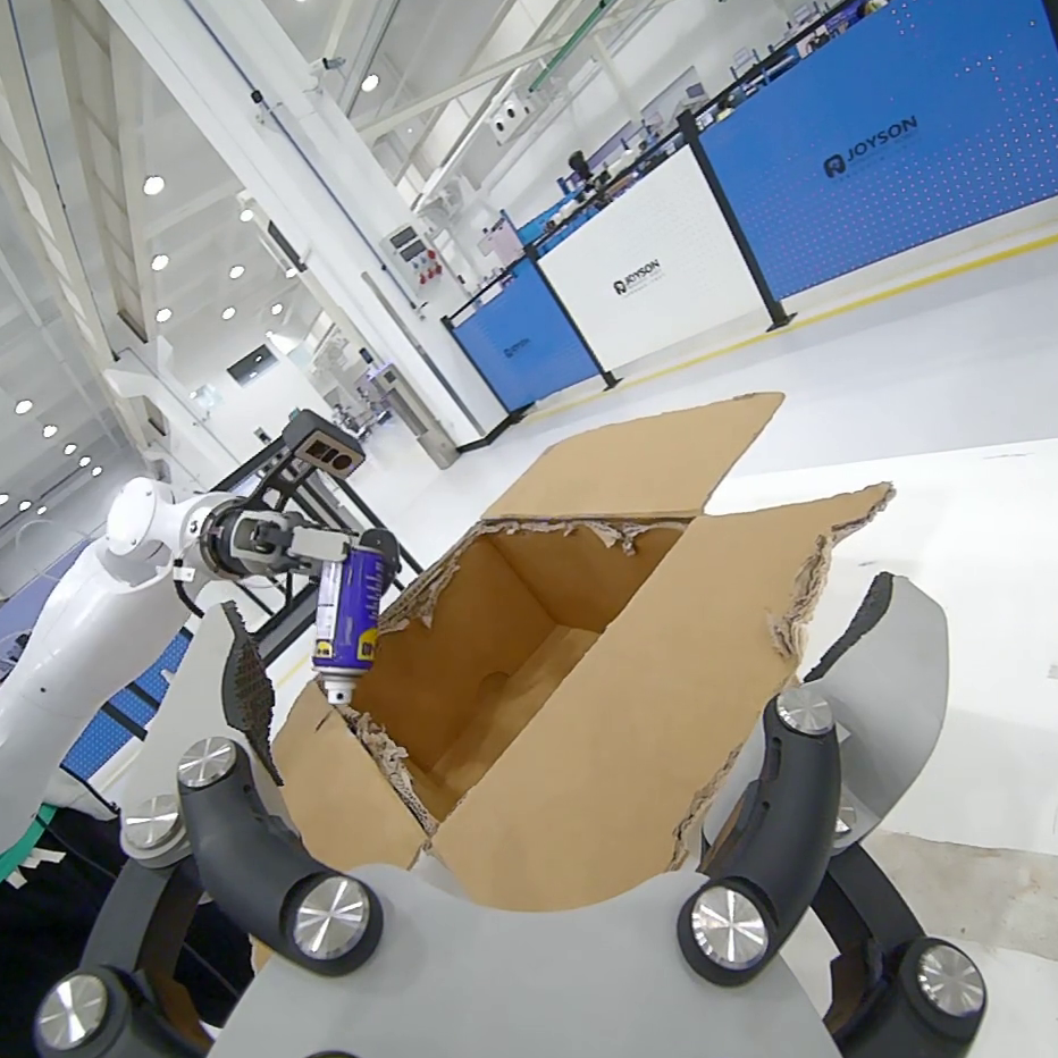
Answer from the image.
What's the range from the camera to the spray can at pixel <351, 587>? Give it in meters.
0.420 m
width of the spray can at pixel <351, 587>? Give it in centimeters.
4.6 cm
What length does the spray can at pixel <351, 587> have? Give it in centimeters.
12.1 cm
